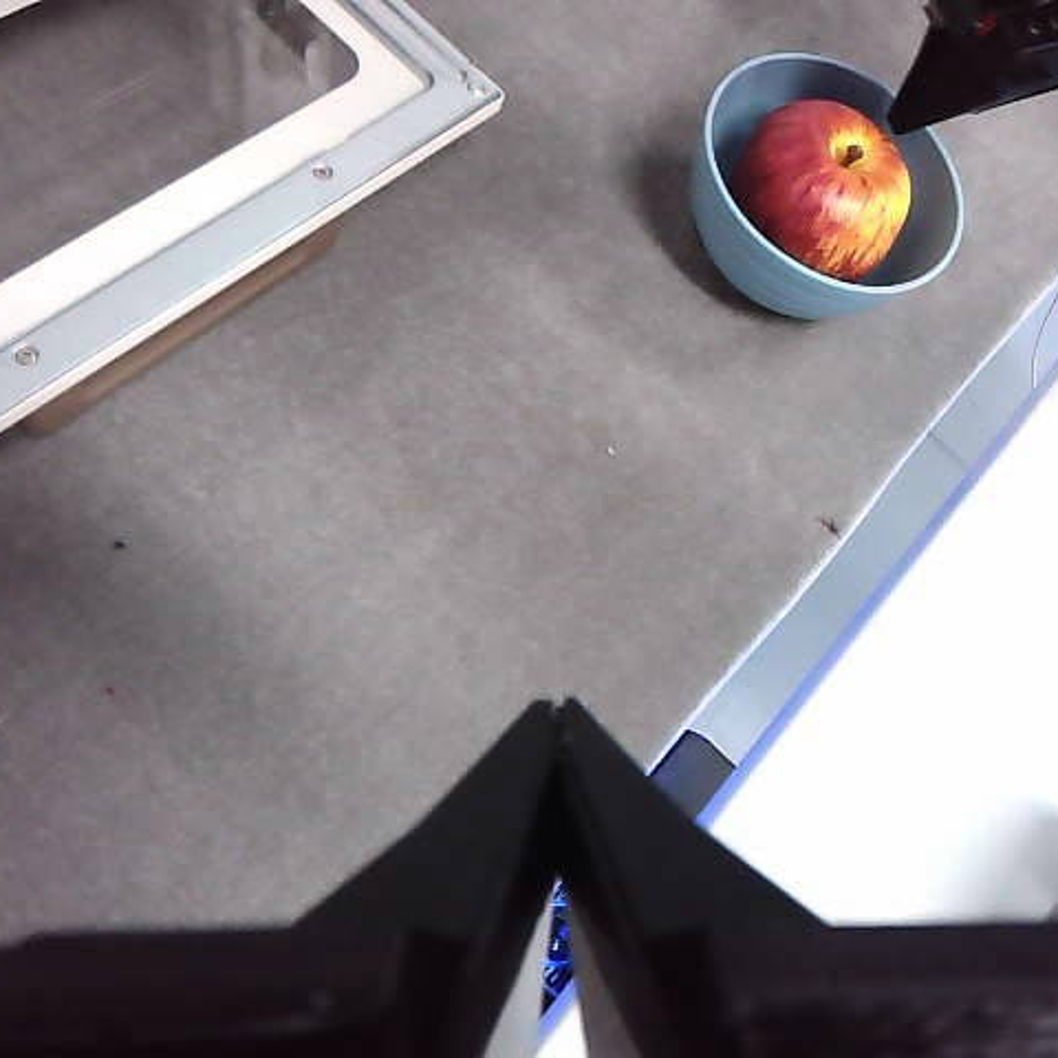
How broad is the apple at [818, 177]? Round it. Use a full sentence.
In reality, the apple at [818, 177] is 7 centimetres wide.
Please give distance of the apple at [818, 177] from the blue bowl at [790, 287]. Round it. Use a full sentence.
The distance separating the apple at [818, 177] and the blue bowl at [790, 287] is roughly 4 centimetres.
